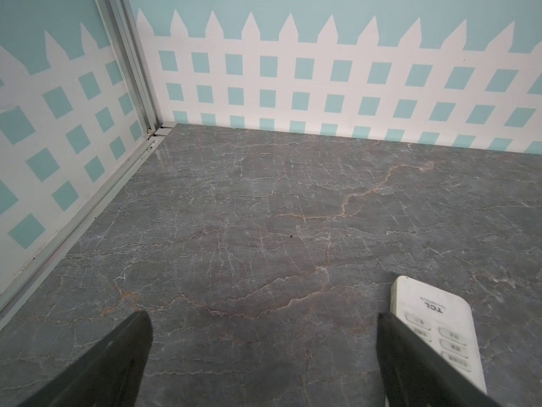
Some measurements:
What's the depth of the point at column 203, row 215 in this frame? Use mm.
Its depth is about 268mm.
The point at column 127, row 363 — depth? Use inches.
That's 3.2in.
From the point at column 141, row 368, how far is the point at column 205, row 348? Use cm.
Approximately 10.0cm.
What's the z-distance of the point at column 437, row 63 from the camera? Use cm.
I'd estimate 35.5cm.
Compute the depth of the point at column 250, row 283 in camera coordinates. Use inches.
I'd estimate 8.4in.
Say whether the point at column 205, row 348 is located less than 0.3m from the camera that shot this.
Yep.
